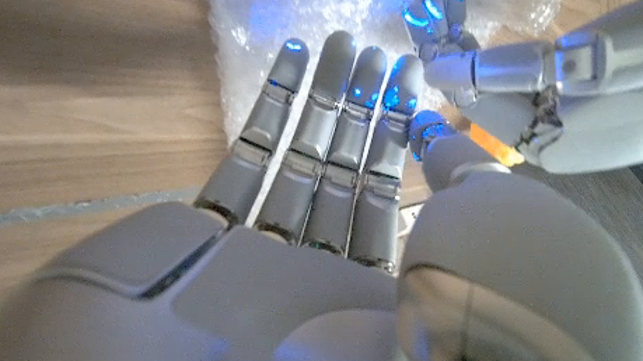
Q: Work out how much farther the spot at pixel <332, 9> lies from the camera than the spot at pixel <37, 49> does.
A: 1.8 cm
B: 3.7 cm
C: 0.8 cm
A: B
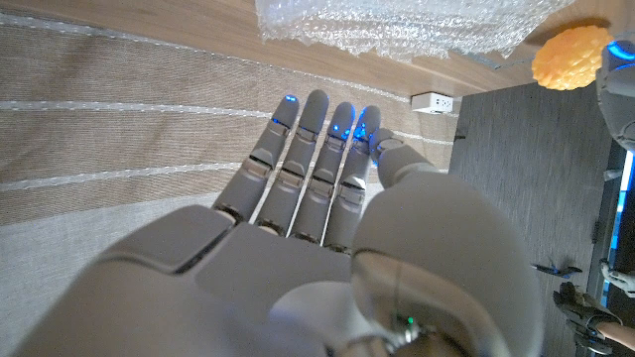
Q: Work out how much farther the spot at pixel <553, 272> lies from the camera than the spot at pixel <223, 50> does.
A: 71.9 cm
B: 103.7 cm
C: 49.8 cm
A: B
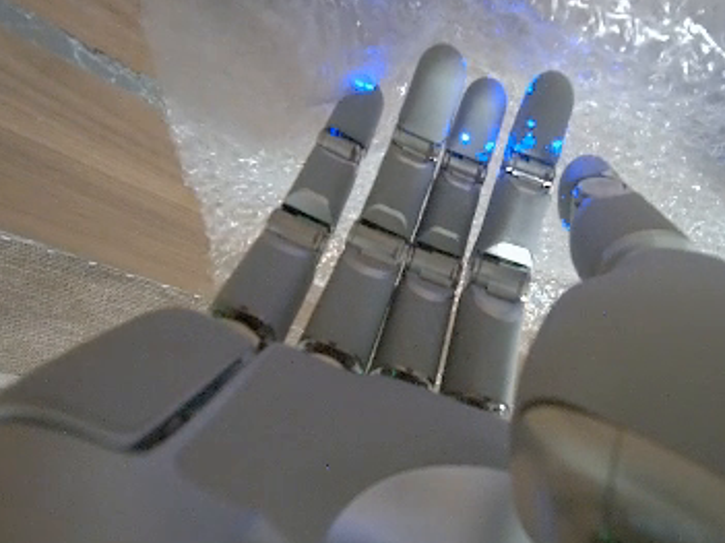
Q: Work out how much farther the spot at pixel <120, 21> lies from the camera than the spot at pixel <521, 224> does.
A: 15.0 cm
B: 4.1 cm
C: 7.8 cm
D: 28.9 cm
A: C
